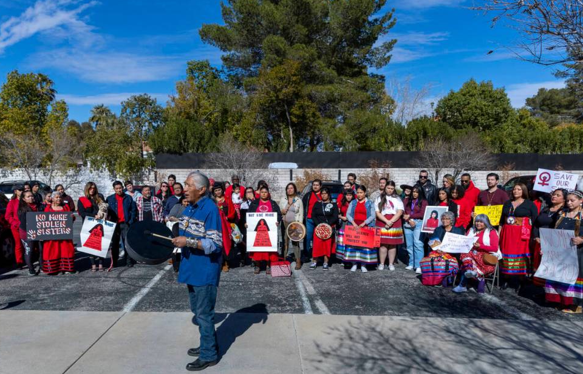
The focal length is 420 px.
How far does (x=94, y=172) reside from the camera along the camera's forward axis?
85.3 ft

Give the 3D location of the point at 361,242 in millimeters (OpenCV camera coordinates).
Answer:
(1353, 1081, 8087)

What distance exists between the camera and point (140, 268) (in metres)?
8.19

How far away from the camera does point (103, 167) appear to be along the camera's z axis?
2596cm

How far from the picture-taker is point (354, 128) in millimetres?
29273

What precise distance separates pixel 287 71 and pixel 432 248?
22173 mm

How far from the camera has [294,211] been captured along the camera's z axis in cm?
849

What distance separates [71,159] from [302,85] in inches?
643

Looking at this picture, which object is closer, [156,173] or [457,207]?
[457,207]

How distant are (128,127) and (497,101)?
30273 millimetres

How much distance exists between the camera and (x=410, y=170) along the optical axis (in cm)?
2575

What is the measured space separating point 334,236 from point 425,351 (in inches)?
161

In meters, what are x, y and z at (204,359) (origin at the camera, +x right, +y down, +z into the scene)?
(-0.86, 1.71, 4.11)

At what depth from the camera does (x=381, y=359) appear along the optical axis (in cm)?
436

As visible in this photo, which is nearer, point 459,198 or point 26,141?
point 459,198

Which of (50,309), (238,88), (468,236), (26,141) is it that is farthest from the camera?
(238,88)

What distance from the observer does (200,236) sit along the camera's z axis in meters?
4.03

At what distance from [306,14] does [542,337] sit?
94.4 feet

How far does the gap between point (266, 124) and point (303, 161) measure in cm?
650

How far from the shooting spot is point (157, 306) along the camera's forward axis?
5.93m

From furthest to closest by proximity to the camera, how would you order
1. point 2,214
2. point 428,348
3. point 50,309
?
point 2,214
point 50,309
point 428,348

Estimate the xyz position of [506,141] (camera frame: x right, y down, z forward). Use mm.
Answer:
(14950, -3186, 28913)
